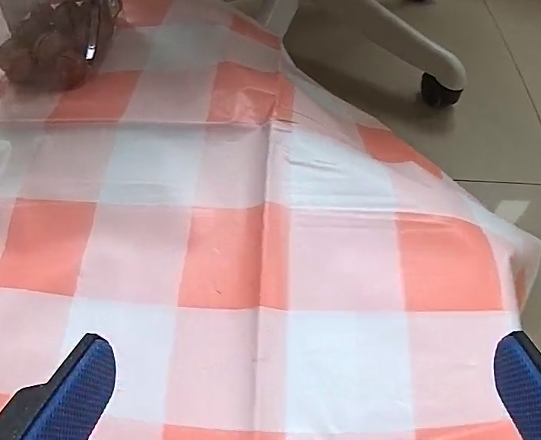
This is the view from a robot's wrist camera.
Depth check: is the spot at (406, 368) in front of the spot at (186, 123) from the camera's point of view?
yes
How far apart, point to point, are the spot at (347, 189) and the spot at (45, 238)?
The estimated distance from the spot at (45, 238) to the spot at (347, 189) is 17.0 cm.
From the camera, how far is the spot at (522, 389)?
Seen from the camera, the spot at (522, 389) lies at a depth of 8.9 cm.
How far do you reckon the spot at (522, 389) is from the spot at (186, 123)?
A straight line from the spot at (522, 389) to the spot at (186, 123) would be 23.9 cm long.
